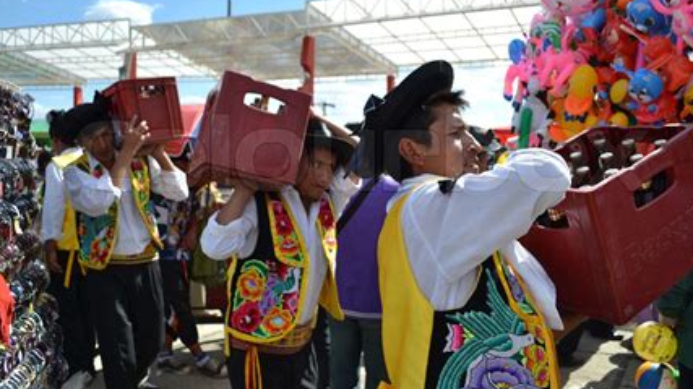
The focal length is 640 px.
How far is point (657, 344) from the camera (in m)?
2.59
